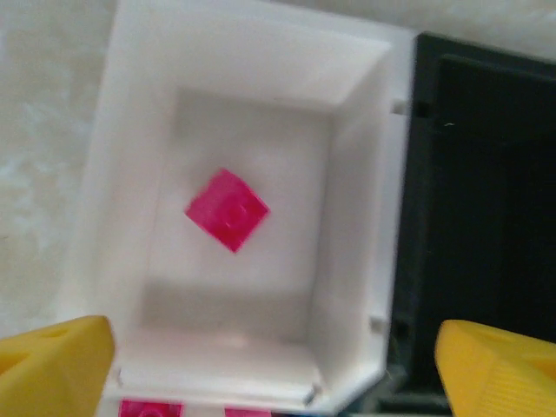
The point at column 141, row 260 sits 188mm from the camera.
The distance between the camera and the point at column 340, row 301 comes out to 159mm.
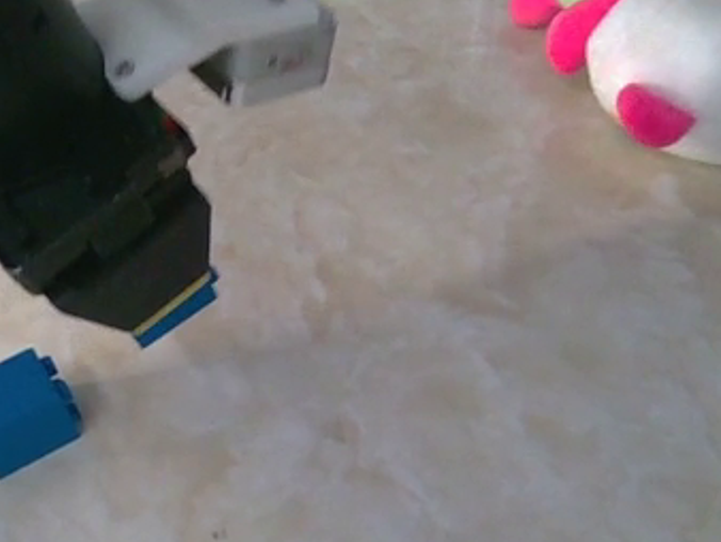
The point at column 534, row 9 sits 549mm from the camera.
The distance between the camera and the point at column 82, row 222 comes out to 231mm.
